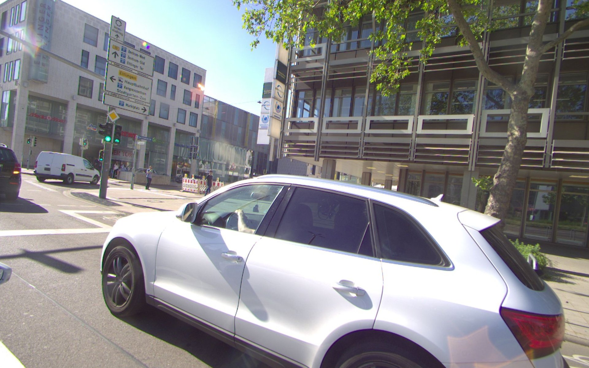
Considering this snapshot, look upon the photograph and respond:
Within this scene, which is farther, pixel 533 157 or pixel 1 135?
pixel 1 135

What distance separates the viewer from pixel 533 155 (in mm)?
12758

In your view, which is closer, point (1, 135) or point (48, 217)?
point (48, 217)

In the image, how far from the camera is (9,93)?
126ft

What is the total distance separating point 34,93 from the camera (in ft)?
126

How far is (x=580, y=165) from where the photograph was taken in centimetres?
1199

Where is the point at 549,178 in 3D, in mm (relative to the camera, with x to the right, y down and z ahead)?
(12539, -670, 14948)

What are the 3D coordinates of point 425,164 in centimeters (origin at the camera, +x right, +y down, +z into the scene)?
(645, -134, 1499)

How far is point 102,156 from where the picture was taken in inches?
2074

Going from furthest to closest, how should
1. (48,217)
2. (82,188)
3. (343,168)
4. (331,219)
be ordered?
(343,168), (82,188), (48,217), (331,219)

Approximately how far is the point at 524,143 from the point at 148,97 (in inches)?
598

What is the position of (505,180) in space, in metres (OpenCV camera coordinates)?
(6.23, -0.33, 8.99)

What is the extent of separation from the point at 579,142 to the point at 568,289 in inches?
292

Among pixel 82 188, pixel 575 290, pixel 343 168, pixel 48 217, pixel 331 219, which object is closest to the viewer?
pixel 331 219

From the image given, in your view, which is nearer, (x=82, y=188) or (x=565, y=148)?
(x=565, y=148)

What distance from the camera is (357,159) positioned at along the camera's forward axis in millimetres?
16657

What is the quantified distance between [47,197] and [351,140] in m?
13.6

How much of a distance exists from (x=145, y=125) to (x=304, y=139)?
41660mm

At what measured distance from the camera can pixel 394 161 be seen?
1563 centimetres

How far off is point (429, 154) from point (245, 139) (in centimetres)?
6261

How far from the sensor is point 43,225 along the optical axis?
22.7 ft

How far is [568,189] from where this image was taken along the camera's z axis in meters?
17.7

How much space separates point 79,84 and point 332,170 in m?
41.8
